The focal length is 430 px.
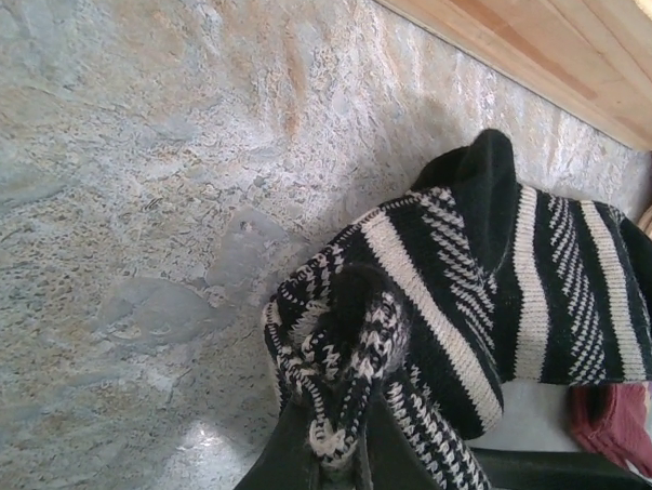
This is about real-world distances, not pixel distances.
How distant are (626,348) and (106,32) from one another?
0.616ft

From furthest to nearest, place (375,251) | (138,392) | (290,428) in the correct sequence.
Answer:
(375,251) → (138,392) → (290,428)

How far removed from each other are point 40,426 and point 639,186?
0.300 m

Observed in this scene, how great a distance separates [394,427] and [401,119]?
0.096 m

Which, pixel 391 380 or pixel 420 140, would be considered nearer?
pixel 391 380

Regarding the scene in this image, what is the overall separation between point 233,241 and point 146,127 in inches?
1.24

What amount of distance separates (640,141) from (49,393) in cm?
27.3

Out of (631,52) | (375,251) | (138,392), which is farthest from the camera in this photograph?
(631,52)

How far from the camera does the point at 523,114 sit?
0.171 m

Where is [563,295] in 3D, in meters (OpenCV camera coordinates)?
(0.085, 0.018, 0.149)

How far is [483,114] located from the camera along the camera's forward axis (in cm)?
15.6

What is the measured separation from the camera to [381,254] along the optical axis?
0.370 feet

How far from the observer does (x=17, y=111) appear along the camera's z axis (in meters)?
0.077

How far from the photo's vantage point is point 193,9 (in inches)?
3.71

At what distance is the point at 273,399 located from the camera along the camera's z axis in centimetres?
11.1

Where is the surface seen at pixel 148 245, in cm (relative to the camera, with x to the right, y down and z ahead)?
(-3.8, 0.0, 9.1)

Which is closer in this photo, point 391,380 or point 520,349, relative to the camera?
point 391,380

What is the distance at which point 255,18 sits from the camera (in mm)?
103

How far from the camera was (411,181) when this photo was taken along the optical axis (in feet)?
0.447

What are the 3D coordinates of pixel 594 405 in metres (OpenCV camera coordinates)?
(0.129, 0.077, 0.200)

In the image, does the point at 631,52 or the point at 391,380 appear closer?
the point at 391,380

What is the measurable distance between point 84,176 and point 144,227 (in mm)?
15

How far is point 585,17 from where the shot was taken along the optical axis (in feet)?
0.391
